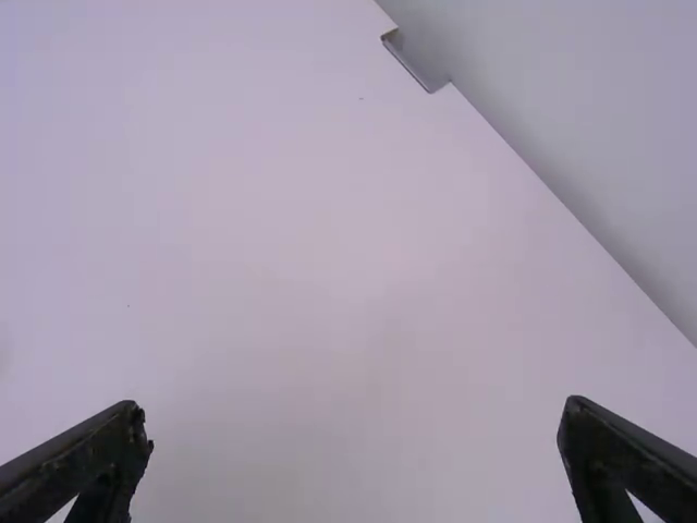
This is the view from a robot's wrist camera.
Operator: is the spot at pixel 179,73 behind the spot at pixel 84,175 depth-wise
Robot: yep
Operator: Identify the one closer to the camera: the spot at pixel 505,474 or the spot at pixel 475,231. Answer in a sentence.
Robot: It's the spot at pixel 505,474.
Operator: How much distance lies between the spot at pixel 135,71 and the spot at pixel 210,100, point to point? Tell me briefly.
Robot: ~1.9 inches
